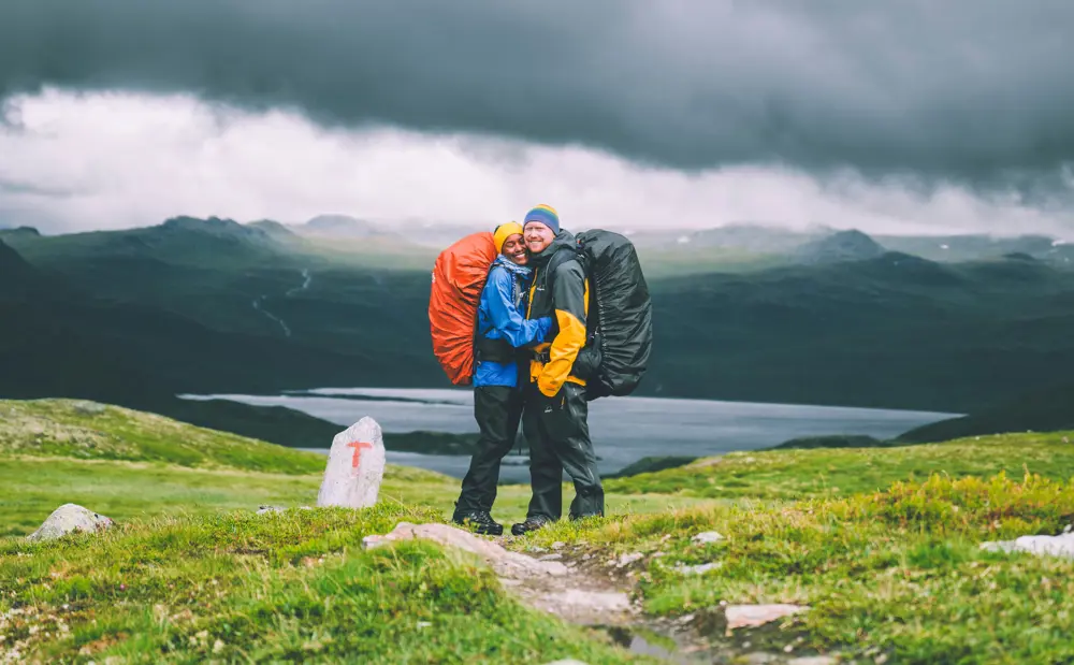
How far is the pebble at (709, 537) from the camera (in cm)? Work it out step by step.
Opposite edges: (691, 539), (722, 535)
True size ≈ 34.6 cm
Size in the image = √((722 − 691)² + (539 − 535)²) = 31 px
Focal length ≈ 900 px
Depth = focal length × true size / size in the image = 900 × 34.6 / 31 = 1004.5 cm
